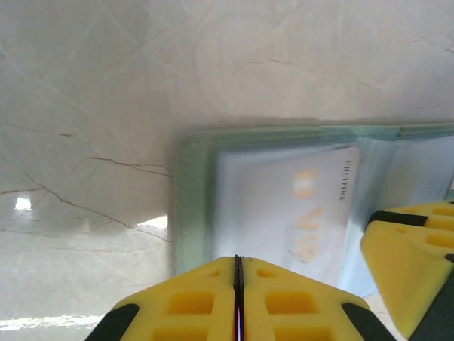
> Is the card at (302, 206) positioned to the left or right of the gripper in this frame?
Horizontally, the card at (302, 206) is offset from the gripper to the right.
